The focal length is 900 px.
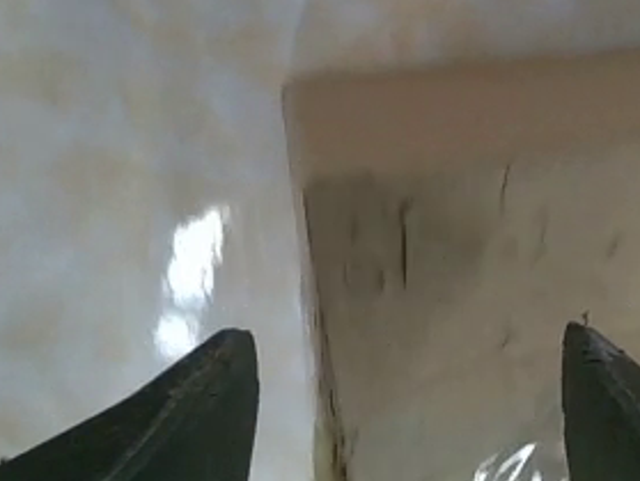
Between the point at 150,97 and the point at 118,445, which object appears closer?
the point at 118,445

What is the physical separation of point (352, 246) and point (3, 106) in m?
0.134

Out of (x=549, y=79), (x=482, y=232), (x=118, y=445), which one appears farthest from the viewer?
(x=549, y=79)

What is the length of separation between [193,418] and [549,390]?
0.312 ft

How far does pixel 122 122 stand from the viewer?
25.8 cm

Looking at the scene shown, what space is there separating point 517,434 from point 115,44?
0.151 m

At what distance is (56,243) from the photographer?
269 mm

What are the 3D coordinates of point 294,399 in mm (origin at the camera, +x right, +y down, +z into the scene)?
(-8, 52, 293)

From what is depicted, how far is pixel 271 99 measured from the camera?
25.9cm

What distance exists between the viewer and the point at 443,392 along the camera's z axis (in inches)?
6.98

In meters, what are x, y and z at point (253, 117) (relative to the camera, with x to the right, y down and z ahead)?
(-0.019, -0.035, 0.260)

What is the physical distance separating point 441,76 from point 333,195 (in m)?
0.101

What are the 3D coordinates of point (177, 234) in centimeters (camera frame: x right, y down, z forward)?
(-4.2, -0.2, 27.1)

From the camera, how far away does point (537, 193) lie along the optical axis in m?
0.164

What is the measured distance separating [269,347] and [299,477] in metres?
0.050

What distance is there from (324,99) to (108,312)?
0.096m

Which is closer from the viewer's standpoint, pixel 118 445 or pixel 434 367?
pixel 118 445

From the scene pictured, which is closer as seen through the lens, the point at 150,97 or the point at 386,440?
the point at 386,440

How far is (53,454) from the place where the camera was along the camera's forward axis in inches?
3.76

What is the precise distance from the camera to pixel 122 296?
10.87 inches

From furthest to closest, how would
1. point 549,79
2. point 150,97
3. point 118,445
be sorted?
point 150,97
point 549,79
point 118,445

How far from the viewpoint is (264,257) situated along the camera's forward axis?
0.902 feet

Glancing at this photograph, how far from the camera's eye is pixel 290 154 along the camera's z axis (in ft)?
0.839
